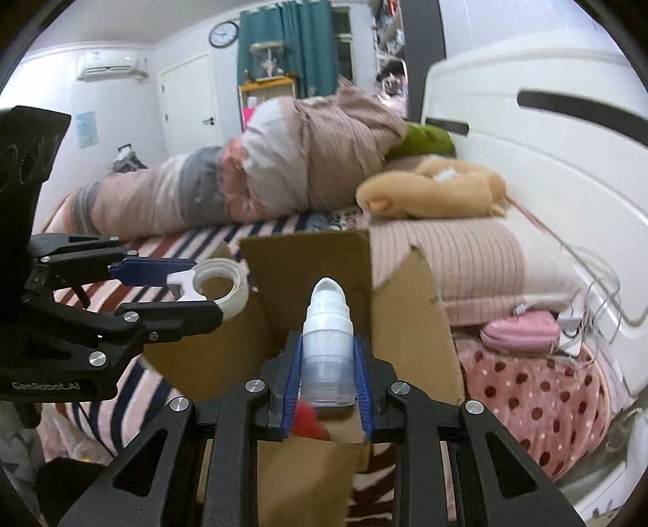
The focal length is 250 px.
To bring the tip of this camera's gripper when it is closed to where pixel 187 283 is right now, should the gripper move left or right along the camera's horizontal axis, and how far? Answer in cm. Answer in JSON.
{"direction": "left", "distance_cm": 8.0}

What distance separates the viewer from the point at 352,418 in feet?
0.803

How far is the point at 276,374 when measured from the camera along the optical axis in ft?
0.285

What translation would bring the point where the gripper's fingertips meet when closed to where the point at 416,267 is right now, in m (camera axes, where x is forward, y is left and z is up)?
(0.059, -0.072, 0.044)

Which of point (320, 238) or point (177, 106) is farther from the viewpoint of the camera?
point (177, 106)

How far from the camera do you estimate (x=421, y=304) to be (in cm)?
16.0

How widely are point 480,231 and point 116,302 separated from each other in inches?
29.94

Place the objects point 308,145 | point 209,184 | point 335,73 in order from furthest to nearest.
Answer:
point 335,73 → point 209,184 → point 308,145

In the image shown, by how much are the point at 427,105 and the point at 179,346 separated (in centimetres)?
147.1

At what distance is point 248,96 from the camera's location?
2.197m

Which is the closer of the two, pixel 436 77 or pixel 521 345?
pixel 521 345

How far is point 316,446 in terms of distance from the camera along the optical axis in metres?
0.129

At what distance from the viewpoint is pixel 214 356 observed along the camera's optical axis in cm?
20.2

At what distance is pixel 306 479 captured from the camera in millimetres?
112

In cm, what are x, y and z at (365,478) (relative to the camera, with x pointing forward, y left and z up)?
(18.3, -4.1, -19.7)

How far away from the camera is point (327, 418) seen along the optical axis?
248 mm

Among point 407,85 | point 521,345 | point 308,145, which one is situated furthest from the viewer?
point 407,85

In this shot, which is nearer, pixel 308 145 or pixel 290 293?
pixel 290 293

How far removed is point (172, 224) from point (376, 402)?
2.619 ft

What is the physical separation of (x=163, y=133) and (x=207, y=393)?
3.770m

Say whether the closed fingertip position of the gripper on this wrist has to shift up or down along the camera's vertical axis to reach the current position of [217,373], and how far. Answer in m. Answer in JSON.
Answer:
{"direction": "down", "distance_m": 0.052}

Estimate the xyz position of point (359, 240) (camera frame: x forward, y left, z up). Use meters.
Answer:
(0.215, -0.032, 0.032)

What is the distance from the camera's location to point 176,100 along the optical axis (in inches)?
89.04

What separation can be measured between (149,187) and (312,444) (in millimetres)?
811

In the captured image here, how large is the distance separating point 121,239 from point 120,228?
73mm

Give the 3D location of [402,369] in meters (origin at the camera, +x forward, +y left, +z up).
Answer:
(0.146, -0.050, -0.059)

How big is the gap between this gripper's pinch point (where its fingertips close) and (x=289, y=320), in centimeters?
17.1
